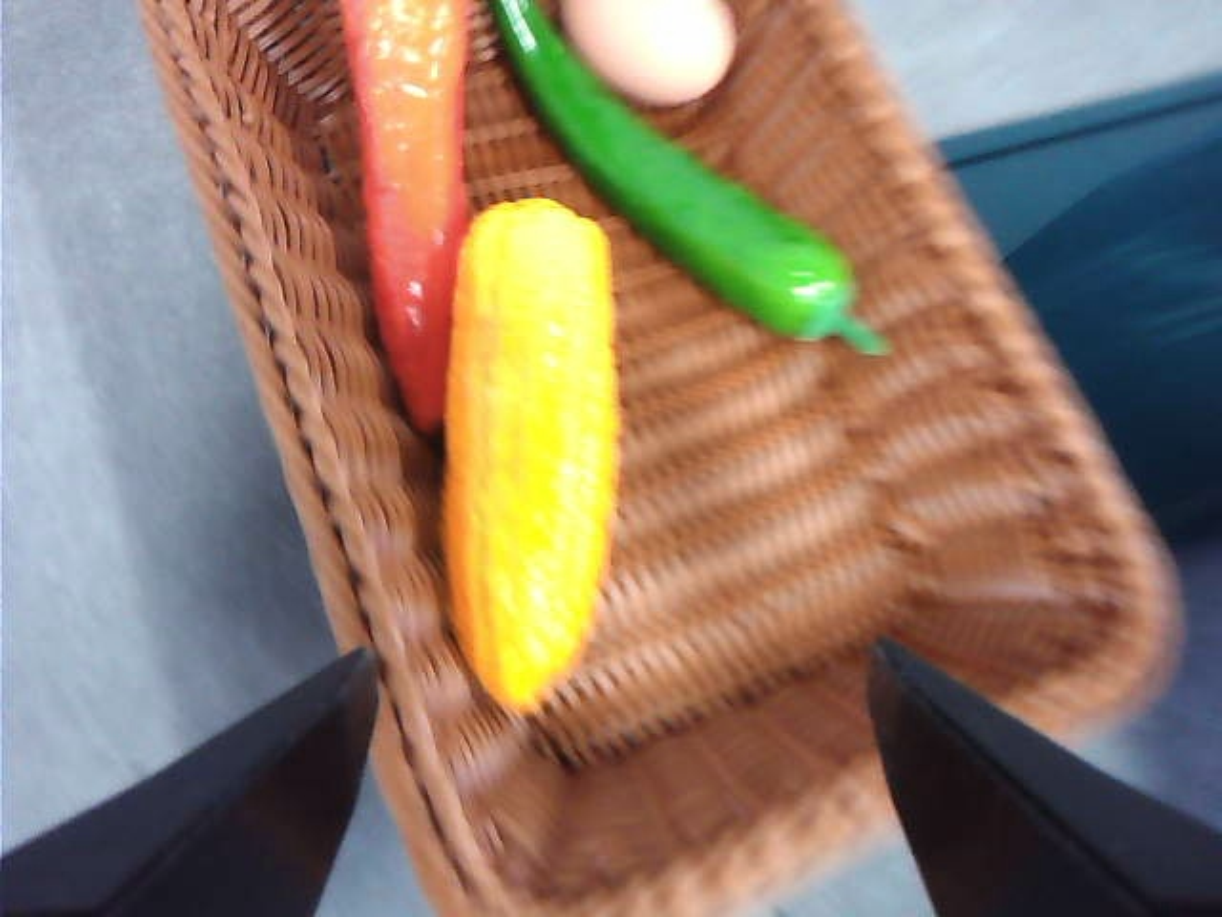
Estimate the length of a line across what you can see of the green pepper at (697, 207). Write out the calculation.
True size ≈ 15.3 cm
Opposite edges: (507, 51), (877, 355)
Apparent size = √((877 - 507)² + (355 - 51)²) = 479 px
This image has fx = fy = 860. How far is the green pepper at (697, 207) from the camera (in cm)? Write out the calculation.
Depth = focal length × true size / apparent size = 860 × 15.3 / 479 = 27.5 cm
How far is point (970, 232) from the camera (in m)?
0.252
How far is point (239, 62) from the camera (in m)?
0.253
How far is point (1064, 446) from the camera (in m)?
0.235
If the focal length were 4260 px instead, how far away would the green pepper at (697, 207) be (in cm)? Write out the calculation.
Depth = focal length × true size / apparent size = 4260 × 15.3 / 479 = 136.1 cm
